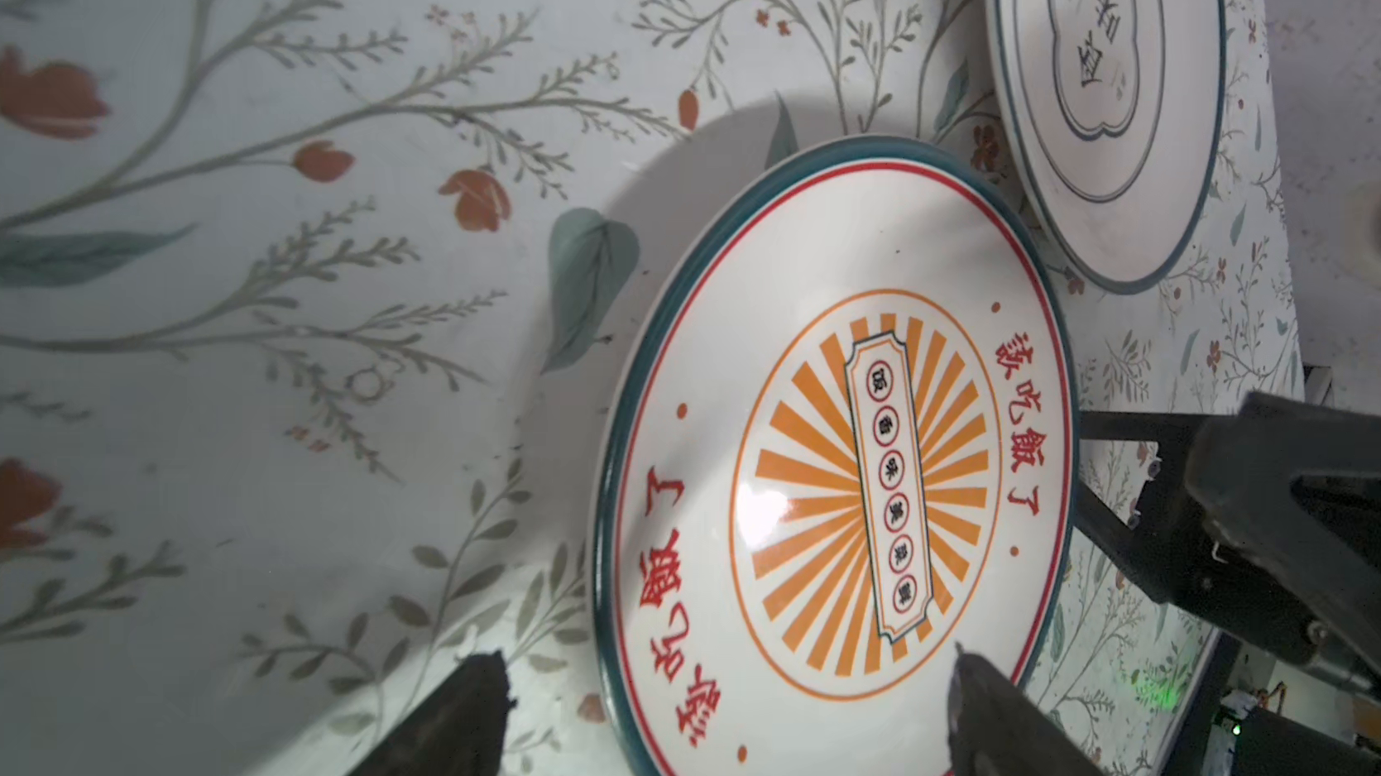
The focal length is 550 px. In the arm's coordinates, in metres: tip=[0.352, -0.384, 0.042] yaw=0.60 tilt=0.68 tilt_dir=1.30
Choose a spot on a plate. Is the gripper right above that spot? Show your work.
Plate: pixel (841, 457)
Where the gripper would land: (649, 619)
Error right in the picture: about 0.061 m
Error up in the picture: about 0.025 m
Picture right, in the arm's axes = (cos(yaw), sin(yaw)) = (cos(0.60), sin(0.60)) = (0.825, 0.565)
Picture up, in the arm's axes = (-sin(yaw), cos(yaw)) = (-0.565, 0.825)
Move = error right * picture right + error up * picture up = 0.061 * (0.825, 0.565) + 0.025 * (-0.565, 0.825) = (0.036, 0.055) m
Goal = tip + move = (0.352, -0.384) + (0.036, 0.055) = (0.388, -0.329) m
Distance to move = sqrt(0.036^2 + 0.055^2) = 0.066 m
Lined up (within 0.02 m)? 0.066 >= 0.02, so no
